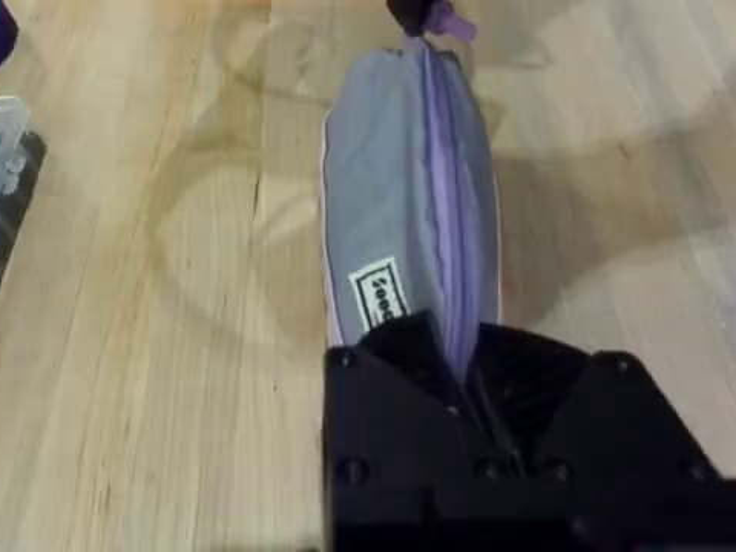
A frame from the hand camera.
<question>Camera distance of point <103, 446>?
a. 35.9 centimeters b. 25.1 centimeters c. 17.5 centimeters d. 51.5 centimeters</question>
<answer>b</answer>
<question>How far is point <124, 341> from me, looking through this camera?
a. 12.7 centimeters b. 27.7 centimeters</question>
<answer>b</answer>
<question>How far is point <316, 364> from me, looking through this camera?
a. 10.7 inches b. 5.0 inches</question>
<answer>a</answer>
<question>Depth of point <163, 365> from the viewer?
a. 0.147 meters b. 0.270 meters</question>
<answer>b</answer>
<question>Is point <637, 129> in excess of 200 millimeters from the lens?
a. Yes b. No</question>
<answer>a</answer>
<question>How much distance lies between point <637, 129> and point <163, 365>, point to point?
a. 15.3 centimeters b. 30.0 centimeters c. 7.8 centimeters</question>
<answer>b</answer>
